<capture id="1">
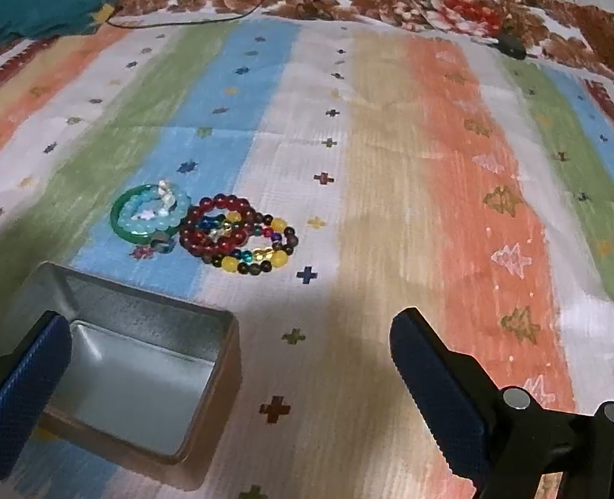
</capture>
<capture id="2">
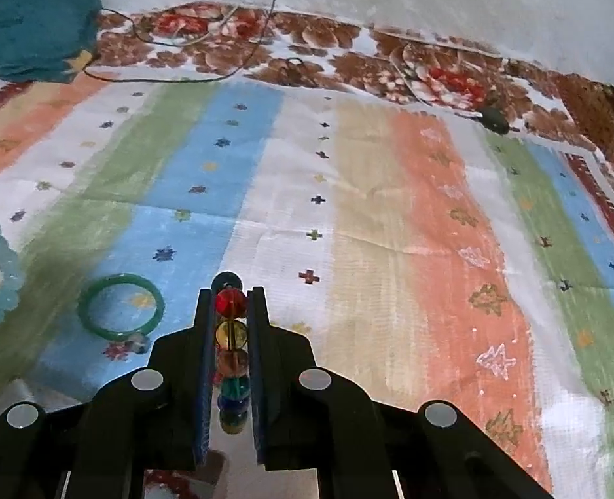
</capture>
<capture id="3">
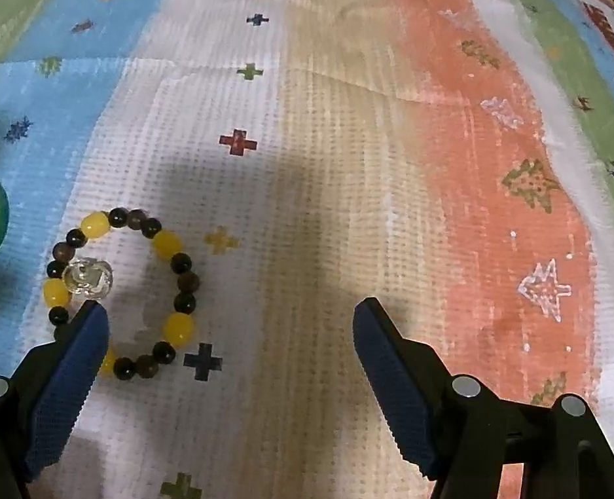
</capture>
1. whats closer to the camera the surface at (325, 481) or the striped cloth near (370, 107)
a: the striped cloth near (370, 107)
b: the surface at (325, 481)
b
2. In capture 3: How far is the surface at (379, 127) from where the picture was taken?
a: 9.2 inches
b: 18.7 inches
a
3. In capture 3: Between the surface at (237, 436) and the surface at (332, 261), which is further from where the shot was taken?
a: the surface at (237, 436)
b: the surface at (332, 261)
b
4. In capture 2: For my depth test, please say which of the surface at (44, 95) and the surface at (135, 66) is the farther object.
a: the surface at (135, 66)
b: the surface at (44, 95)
a
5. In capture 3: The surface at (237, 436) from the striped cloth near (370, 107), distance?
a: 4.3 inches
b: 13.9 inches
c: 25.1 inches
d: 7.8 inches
d
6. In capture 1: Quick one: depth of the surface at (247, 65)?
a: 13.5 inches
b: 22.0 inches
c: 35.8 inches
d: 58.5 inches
b
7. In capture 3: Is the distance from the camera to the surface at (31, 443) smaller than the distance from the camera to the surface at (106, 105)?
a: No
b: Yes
b
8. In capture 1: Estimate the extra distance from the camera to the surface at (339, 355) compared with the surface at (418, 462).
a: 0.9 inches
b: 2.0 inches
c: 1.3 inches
b
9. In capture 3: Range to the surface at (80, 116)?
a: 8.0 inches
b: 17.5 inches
a
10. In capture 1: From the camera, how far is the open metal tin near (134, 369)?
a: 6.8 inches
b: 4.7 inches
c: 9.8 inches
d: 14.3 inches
c
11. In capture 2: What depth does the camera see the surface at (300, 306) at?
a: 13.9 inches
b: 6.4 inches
a
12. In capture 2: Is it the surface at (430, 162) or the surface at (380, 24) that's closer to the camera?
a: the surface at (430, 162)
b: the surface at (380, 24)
a
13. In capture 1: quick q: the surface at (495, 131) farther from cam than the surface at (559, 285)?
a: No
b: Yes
b
